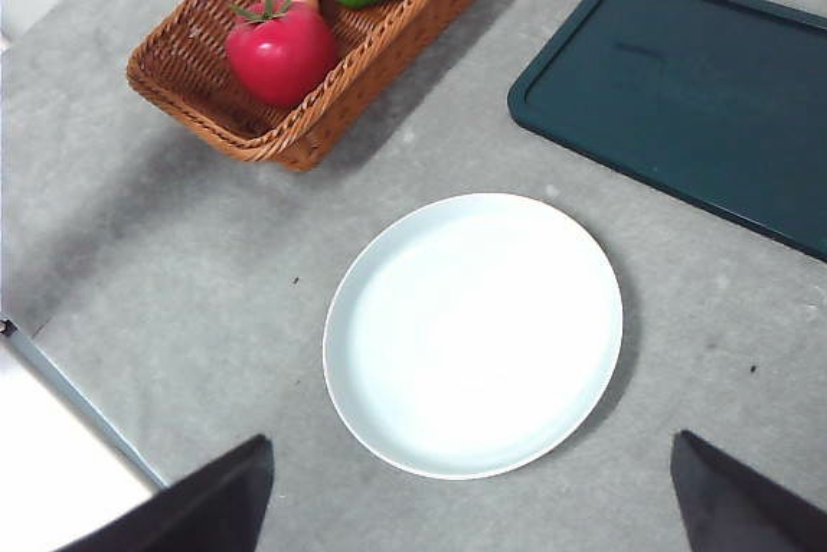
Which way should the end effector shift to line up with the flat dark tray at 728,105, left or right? Right.
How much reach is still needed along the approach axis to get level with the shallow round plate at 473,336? Approximately 26.3 cm.
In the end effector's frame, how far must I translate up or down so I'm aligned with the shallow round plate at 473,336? Down: 9.6 cm.
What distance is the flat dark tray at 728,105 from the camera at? Approximately 43.0 cm.
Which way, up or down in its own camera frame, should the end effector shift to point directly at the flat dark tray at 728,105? Up.
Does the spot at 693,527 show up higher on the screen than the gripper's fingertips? No.
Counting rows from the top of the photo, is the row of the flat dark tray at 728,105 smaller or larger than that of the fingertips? Smaller.
